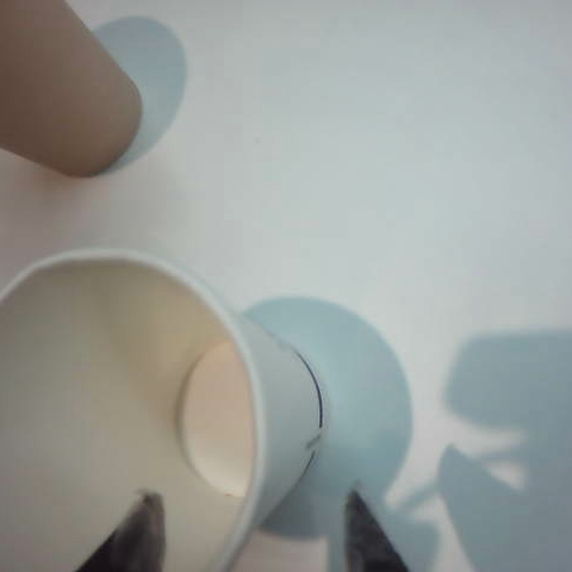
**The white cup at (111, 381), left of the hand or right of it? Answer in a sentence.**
The side of the gripper that the white cup at (111, 381) is on is the left.

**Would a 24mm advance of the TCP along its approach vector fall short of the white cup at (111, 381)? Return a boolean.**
True

